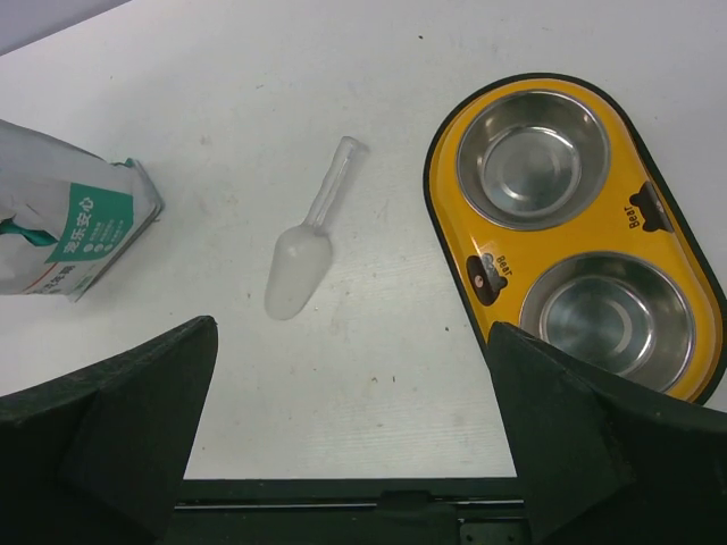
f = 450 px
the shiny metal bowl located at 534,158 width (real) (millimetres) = 136
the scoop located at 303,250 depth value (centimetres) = 54.1
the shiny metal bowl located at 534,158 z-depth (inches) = 18.0
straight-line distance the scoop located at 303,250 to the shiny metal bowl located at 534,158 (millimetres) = 276
